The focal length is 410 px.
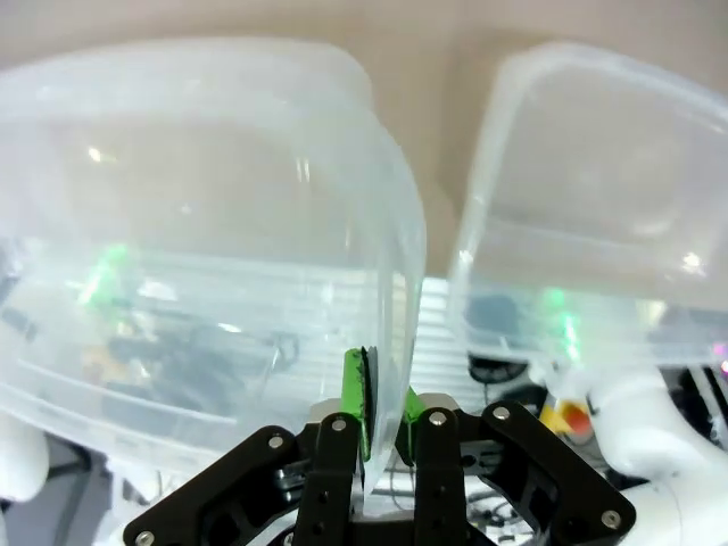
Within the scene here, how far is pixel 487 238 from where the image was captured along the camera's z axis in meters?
0.33

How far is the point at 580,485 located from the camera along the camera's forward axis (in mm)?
78

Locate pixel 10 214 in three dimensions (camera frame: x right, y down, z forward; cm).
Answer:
(-34.7, -6.6, 29.3)

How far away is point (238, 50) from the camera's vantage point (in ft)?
0.79

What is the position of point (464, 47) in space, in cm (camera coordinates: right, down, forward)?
(6.5, -15.1, 23.1)

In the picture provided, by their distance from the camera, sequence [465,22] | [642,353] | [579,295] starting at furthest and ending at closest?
1. [642,353]
2. [579,295]
3. [465,22]

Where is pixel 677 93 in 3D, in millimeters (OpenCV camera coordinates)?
(238, -142, 224)

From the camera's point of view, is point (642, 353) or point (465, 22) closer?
point (465, 22)

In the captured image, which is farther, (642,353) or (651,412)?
(642,353)

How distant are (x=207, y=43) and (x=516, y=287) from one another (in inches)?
12.69

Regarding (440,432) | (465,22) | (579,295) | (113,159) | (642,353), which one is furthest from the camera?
(642,353)

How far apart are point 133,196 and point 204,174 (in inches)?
2.71

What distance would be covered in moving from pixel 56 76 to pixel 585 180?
1.396ft

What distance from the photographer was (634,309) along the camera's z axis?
0.37 metres

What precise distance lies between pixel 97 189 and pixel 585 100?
37.7cm

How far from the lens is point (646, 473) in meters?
0.35

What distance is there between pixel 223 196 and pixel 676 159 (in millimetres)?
359

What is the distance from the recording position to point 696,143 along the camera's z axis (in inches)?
9.67

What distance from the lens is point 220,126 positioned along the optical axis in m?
0.25

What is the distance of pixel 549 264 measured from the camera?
0.34 m

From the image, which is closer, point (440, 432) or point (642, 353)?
point (440, 432)

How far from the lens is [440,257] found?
0.34 m

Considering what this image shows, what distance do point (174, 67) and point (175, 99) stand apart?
0.084ft
